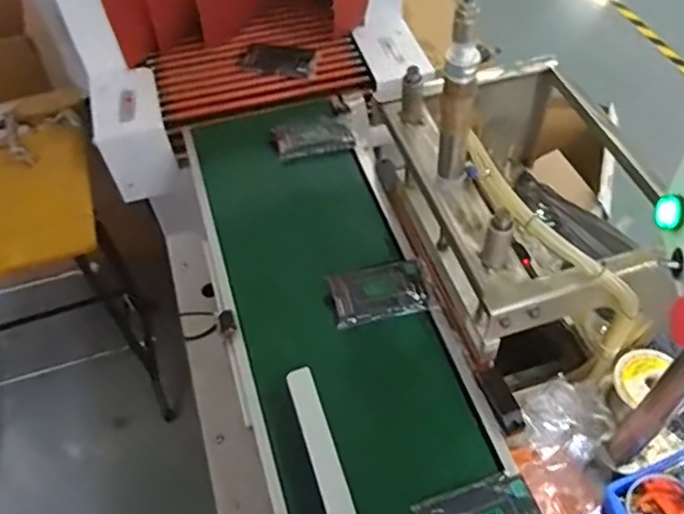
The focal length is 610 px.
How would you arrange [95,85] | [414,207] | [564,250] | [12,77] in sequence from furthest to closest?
1. [12,77]
2. [95,85]
3. [414,207]
4. [564,250]

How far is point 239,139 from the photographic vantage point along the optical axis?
1.202 m

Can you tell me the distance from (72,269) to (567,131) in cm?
127.3

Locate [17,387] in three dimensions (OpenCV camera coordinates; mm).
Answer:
(-825, 334, 1589)

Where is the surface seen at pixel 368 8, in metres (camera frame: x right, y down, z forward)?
(0.054, -0.494, 1.245)

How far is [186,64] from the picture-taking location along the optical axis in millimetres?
1212

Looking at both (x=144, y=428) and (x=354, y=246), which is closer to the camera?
(x=354, y=246)

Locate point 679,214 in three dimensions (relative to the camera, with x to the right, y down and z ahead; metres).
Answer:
(0.282, -0.035, 0.496)

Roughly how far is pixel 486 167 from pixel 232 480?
53.5cm

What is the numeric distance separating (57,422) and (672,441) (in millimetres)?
1434

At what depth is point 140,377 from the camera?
5.390 ft

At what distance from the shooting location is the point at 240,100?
1191 mm

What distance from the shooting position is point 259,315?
1286 mm

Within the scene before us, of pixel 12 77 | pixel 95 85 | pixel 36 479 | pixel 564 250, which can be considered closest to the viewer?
pixel 564 250

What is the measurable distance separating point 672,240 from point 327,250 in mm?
861

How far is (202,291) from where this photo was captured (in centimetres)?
99.6

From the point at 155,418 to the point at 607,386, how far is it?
3.919 ft

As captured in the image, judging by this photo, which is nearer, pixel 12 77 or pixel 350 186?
pixel 350 186

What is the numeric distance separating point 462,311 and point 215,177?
24.52 inches

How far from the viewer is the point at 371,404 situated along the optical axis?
0.857 metres

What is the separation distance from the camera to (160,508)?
1.525 meters

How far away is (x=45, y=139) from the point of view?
3.852ft

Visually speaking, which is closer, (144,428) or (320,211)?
(320,211)
